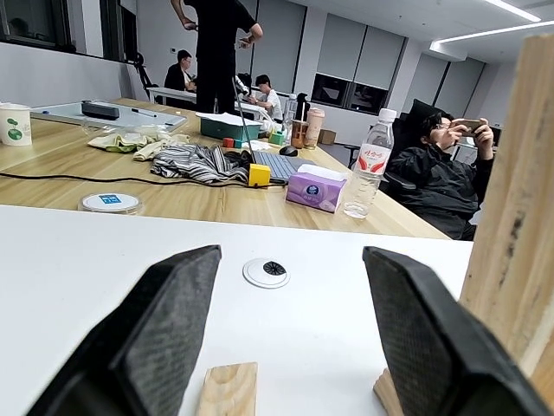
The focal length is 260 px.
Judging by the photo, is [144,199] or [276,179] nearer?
[144,199]

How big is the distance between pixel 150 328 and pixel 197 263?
0.087 ft

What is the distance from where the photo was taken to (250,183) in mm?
640

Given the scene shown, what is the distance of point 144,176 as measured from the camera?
54.5 centimetres

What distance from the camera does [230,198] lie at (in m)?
0.538

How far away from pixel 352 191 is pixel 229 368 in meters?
0.483

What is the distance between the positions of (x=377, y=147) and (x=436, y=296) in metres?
0.526

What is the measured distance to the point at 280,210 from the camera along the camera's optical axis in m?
0.543

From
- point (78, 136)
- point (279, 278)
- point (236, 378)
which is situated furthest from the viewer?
point (78, 136)

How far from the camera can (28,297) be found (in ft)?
0.748

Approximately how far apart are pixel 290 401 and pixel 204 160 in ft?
1.807

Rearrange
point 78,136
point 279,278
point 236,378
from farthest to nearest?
point 78,136, point 279,278, point 236,378

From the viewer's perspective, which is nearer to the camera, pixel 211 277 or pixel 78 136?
pixel 211 277

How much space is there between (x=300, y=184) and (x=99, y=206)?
0.374 m

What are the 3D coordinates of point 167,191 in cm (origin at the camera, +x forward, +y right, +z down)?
(50.8, -22.8, -7.2)

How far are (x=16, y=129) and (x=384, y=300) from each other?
796 millimetres

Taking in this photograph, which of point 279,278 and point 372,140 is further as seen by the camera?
point 372,140

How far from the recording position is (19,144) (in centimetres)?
55.8

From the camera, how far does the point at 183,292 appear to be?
70 mm

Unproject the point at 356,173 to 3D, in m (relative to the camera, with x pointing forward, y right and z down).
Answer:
(0.578, 0.157, -0.120)

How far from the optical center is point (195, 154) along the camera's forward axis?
62.3 centimetres

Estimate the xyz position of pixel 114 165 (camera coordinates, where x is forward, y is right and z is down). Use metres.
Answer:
(0.565, -0.366, -0.135)

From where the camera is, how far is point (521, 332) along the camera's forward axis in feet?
0.377
